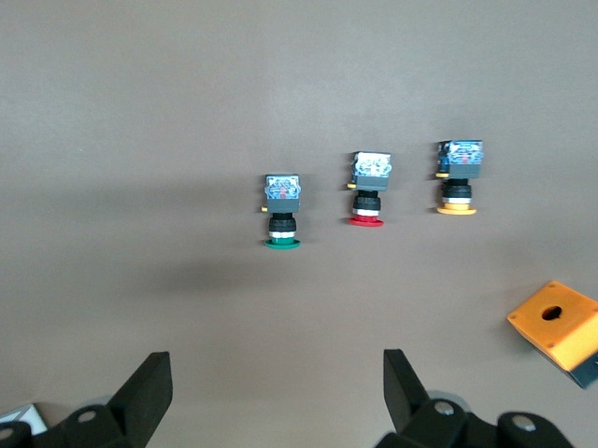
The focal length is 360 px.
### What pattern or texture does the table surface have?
plain, smooth grey

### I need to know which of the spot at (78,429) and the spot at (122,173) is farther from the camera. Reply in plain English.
My answer is the spot at (122,173).

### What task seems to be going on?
possibly picking up loose push buttons

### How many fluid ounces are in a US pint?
There are 16 US fluid ounces in a US pint.

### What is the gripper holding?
nothing

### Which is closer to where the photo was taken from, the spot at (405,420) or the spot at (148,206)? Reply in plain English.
The spot at (405,420).

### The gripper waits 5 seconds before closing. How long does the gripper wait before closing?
It waits 5 seconds before closing.

